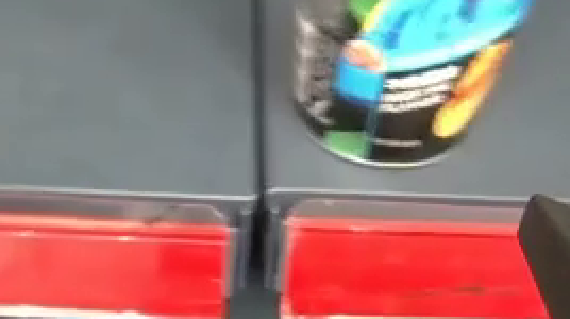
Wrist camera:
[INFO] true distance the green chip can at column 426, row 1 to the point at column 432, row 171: 3 in
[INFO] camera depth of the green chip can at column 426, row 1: 9 in
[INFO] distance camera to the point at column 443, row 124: 10 in
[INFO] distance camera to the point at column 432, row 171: 10 in
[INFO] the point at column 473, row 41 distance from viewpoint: 9 in
